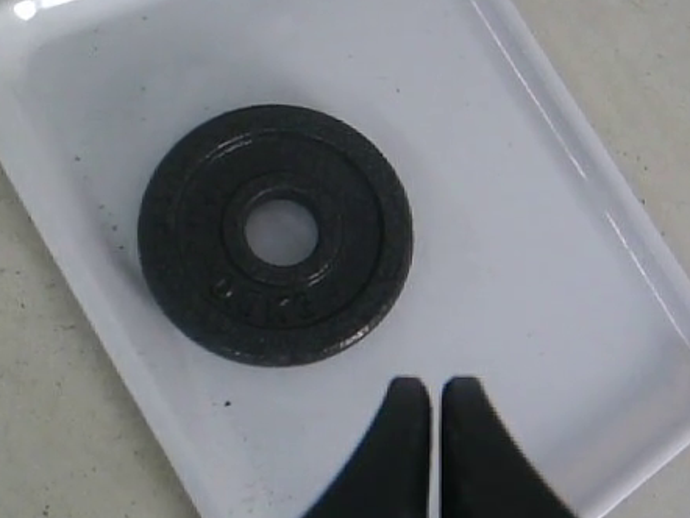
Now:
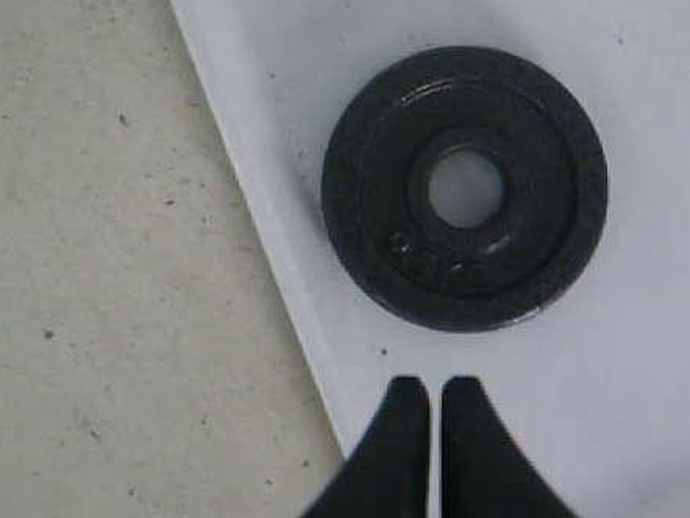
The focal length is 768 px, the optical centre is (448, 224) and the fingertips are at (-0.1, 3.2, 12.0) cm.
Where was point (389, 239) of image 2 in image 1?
[213, 286]
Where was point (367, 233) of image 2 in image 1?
[190, 283]
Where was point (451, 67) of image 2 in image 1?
[248, 124]
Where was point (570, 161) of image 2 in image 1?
[371, 191]
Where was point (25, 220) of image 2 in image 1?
out of view
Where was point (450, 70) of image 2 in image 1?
[246, 126]
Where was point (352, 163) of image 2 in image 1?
[165, 221]
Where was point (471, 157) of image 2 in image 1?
[281, 202]
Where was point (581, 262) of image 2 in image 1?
[399, 278]
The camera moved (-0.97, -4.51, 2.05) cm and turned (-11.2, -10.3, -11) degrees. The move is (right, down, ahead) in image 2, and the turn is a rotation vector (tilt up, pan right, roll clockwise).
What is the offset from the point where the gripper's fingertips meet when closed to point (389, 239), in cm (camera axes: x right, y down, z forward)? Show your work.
Match in image 1: (213, 286)
Lens distortion: small
Corrected for the turn = (213, 286) rotated by (11.2, 10.3, 11) degrees = (363, 105)
Shift in y = 105 - 239 = -134 px
Pixels from centre = 105 - 224 = -119 px
Depth = (focal length · move down - pixels from centre · move ahead) / shift = (768 · (-4.51) - (-119) · 2.05) / (-134) = (-3463.68 - (-243.95)) / (-134) = -3219.73 / (-134) = 24.0 cm
Right of the camera = (x - centre x) · depth / focal length = (389 - 448) · 24.0 / 768 = -1.8 cm
Down from the camera = (y - centre y) · depth / focal length = (239 - 224) · 24.0 / 768 = 0.5 cm
From the fingertips = (right, down, depth) - fingertips = (-1.8, 0.5, 24.0) - (-0.1, 3.2, 12.0) = (-1.7, -2.7, 12.0) cm
Between the fingers? no
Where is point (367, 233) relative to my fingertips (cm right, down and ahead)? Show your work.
Match in image 1: (190, 283)
Lens distortion: small
Corrected for the turn = (190, 283) rotated by (11.2, 10.3, 11) degrees = (342, 98)
Shift in y = 98 - 233 = -135 px
Pixels from centre = 98 - 224 = -126 px
Depth = (focal length · move down - pixels from centre · move ahead) / shift = (768 · (-4.51) - (-126) · 2.05) / (-135) = (-3463.68 - (-258.3)) / (-135) = -3205.38 / (-135) = 23.7 cm
Right of the camera = (x - centre x) · depth / focal length = (367 - 448) · 23.7 / 768 = -2.5 cm
Down from the camera = (y - centre y) · depth / focal length = (233 - 224) · 23.7 / 768 = 0.3 cm
From the fingertips = (right, down, depth) - fingertips = (-2.5, 0.3, 23.7) - (-0.1, 3.2, 12.0) = (-2.4, -2.9, 11.7) cm
Between the fingers? no
